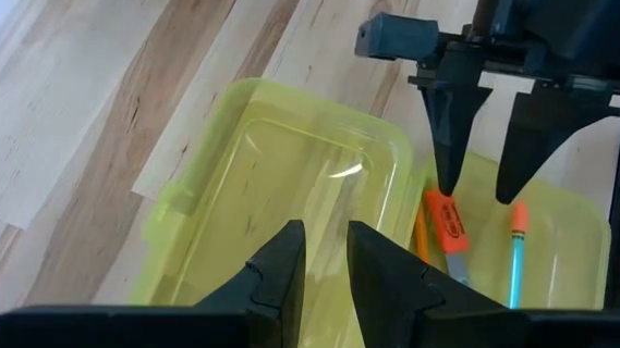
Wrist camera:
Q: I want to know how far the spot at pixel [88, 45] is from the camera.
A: 24.9cm.
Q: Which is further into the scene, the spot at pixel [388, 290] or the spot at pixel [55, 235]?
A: The spot at pixel [55, 235].
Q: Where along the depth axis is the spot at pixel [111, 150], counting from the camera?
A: 23.8cm.
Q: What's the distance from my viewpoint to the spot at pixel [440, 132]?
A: 20.1cm.
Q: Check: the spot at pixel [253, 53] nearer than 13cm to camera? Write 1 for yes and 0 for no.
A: 0
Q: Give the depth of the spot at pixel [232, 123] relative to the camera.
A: 26.0cm.
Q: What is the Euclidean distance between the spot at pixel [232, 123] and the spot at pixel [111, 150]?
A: 8.5cm.
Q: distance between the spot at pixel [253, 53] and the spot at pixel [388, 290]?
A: 24.3cm.
